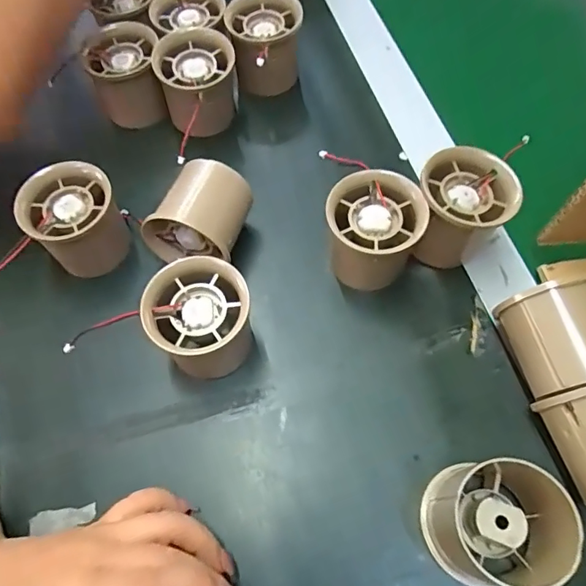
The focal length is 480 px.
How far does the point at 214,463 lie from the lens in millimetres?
259

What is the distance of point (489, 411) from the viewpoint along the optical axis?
27.2 cm

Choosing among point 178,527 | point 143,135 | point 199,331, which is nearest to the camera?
point 178,527

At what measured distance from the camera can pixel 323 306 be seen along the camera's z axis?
304 mm

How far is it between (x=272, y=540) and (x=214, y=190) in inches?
7.72

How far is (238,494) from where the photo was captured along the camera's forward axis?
0.25 m

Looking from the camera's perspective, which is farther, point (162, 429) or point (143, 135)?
point (143, 135)

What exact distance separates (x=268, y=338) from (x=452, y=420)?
114 millimetres

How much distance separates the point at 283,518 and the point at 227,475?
0.04 metres

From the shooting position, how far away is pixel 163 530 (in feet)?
0.69

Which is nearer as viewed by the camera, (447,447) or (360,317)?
(447,447)

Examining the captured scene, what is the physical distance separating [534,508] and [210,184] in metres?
0.24

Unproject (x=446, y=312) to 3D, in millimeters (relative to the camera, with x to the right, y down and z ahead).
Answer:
(93, 12, 297)

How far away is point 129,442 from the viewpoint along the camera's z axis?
10.47 inches

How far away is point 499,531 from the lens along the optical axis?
21.4cm

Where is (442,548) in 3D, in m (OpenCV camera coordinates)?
(0.074, 0.127, 0.241)

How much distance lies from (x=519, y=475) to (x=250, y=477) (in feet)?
0.44

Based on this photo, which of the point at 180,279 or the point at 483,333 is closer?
the point at 180,279

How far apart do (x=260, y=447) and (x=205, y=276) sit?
9.9 cm

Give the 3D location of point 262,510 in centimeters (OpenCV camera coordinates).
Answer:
(-1.6, 11.4, 25.0)

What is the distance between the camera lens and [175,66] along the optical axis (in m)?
0.33

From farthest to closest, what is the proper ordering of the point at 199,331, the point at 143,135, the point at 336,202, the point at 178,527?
1. the point at 143,135
2. the point at 336,202
3. the point at 199,331
4. the point at 178,527

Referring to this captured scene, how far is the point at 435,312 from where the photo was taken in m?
0.30
